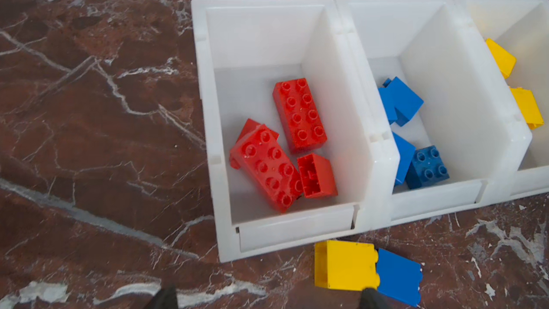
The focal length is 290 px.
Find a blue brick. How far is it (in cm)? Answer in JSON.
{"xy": [409, 149], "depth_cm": 26.3}
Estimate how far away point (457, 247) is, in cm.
27.4
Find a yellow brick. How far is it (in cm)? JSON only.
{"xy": [530, 108], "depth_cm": 30.6}
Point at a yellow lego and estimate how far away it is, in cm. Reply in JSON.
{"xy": [345, 260], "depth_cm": 22.2}
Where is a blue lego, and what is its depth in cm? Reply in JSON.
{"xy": [400, 272], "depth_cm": 24.1}
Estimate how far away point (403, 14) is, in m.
0.277
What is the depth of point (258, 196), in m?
0.258
